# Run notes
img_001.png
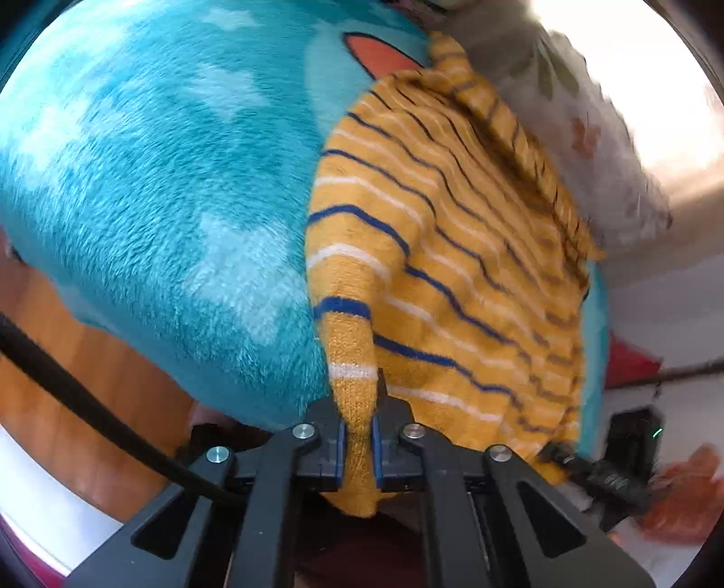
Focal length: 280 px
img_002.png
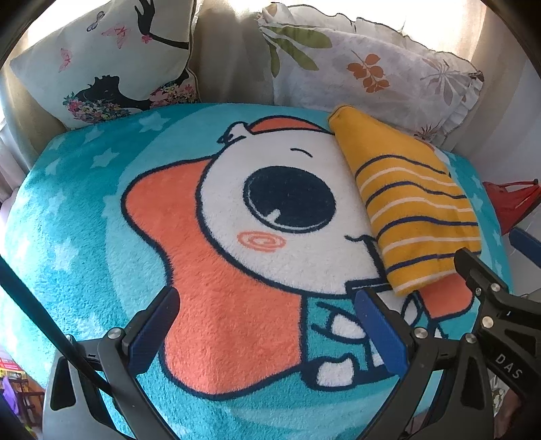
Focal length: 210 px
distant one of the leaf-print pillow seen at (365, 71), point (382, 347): the leaf-print pillow seen at (365, 71)
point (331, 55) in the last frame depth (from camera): 23.1 centimeters
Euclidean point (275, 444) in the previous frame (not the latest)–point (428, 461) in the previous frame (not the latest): 4.3 centimeters
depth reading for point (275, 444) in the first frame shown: 7.1 centimeters
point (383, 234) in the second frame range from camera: 19.0 centimeters
